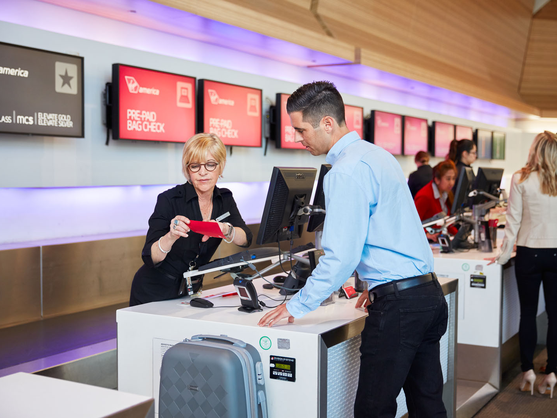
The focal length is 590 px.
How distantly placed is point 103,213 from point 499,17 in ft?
25.6

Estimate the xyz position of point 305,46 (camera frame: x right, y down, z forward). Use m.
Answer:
(0.23, -1.43, 5.19)

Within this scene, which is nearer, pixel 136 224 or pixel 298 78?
pixel 136 224

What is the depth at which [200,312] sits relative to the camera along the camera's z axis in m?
2.34

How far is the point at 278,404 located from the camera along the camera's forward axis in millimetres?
2073

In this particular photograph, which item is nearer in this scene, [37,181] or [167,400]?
[167,400]

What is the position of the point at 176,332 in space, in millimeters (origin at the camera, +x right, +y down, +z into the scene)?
(-385, 467, 2238)

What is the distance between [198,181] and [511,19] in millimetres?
9206

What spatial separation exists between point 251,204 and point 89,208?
2.04m

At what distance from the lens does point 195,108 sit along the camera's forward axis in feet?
16.3

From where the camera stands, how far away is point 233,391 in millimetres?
1929

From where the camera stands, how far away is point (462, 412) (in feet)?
11.0

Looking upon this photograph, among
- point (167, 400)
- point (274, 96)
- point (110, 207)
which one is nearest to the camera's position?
point (167, 400)

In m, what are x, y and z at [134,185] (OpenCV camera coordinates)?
(-1.15, -0.19, 4.73)

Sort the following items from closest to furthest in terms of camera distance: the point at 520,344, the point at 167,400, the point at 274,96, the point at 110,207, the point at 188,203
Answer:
the point at 167,400, the point at 188,203, the point at 520,344, the point at 110,207, the point at 274,96

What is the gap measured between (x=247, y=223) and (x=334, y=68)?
6.88 ft

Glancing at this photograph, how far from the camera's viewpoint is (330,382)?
6.99ft

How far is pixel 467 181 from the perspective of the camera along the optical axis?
4364 mm

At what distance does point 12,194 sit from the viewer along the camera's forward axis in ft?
13.0

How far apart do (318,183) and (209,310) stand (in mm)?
713

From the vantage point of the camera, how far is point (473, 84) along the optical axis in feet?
29.3

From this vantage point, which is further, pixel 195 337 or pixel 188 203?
pixel 188 203

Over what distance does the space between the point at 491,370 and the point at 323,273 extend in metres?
2.50
